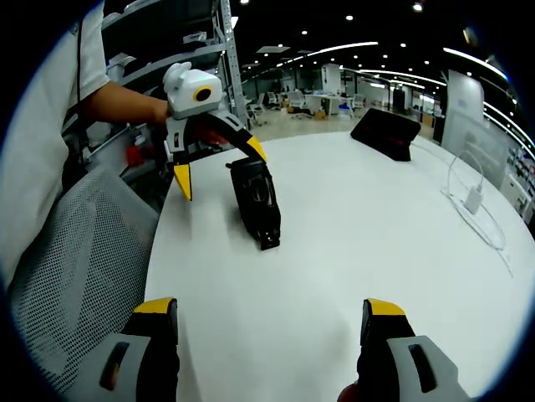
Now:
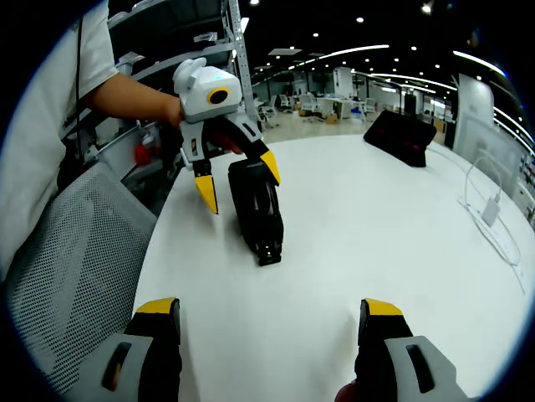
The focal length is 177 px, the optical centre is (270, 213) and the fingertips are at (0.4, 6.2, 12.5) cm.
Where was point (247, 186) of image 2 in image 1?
[249, 181]
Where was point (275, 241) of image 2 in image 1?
[274, 228]
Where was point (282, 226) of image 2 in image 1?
[279, 214]
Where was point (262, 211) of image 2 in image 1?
[262, 202]
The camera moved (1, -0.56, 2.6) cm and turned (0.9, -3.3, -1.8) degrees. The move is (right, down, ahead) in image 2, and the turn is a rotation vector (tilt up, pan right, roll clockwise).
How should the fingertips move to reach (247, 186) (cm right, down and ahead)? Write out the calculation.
Same point in image 1: (249, 181)
Lens distortion: small
Without the rotation = (249, 181) rotated by (-0.9, 3.3, 1.8) degrees = (260, 184)
Parallax in x = 260 − 247 = 13 px
Pixels from centre = 260 − 270 = -10 px
Depth = (focal length × move right − pixels from centre × move ahead) / parallax = (177 × 1 − (-10) × 2.6) / 13 = (177 − (-26)) / 13 = 203 / 13 = 15.6 cm
Right of the camera = (x − centre x) × depth / focal length = (247 − 270) × 15.6 / 177 = -2.0 cm
Down from the camera = (y − centre y) × depth / focal length = (186 − 213) × 15.6 / 177 = -2.4 cm
From the fingertips = (right, down, depth) − fingertips = (-2.0, -2.4, 15.6) − (0.4, 6.2, 12.5) = (-2.4, -8.6, 3.1) cm
Between the fingers? no
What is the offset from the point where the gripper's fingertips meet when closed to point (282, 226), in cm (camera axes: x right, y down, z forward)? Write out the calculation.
Same point in image 1: (279, 214)
Lens distortion: small
Without the rotation = (279, 214) rotated by (-0.9, 3.3, 1.8) degrees = (289, 217)
Parallax in y = 217 − 226 = -9 px, too small to triangulate
Depth by eye ≈ 18.0 cm
Right of the camera = (x − centre x) × depth / focal length = (282 − 270) × 18.0 / 177 = 1.2 cm
Down from the camera = (y − centre y) × depth / focal length = (226 − 213) × 18.0 / 177 = 1.3 cm
From the fingertips = (right, down, depth) − fingertips = (1.2, 1.3, 18.0) − (0.4, 6.2, 12.5) = (0.8, -4.9, 5.5) cm
Between the fingers? no
